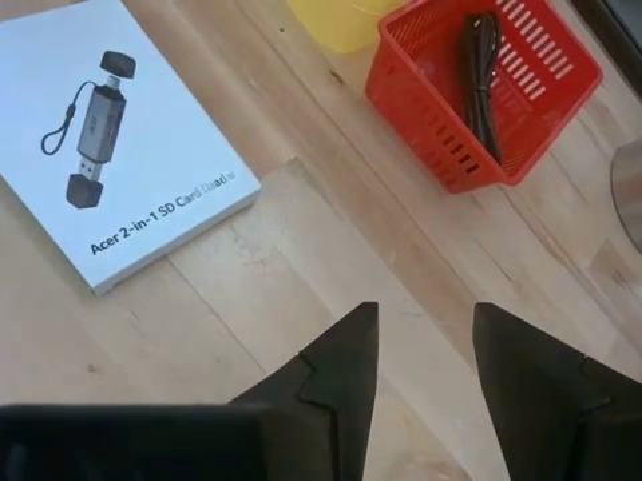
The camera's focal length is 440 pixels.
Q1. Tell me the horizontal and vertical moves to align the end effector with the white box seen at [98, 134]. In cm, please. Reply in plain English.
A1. About 13.4 cm left and 3.5 cm up.

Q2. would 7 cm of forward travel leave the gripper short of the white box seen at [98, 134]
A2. Yes

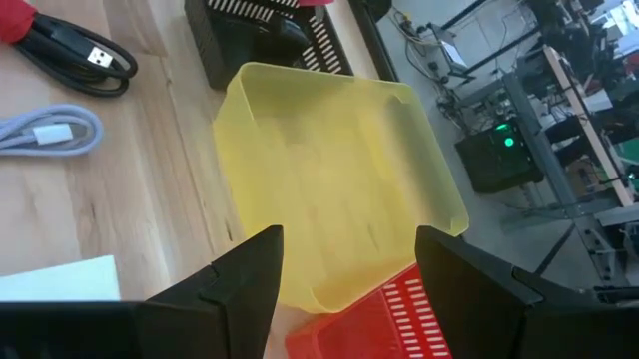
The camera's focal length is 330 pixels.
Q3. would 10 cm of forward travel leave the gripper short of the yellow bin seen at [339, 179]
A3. Yes

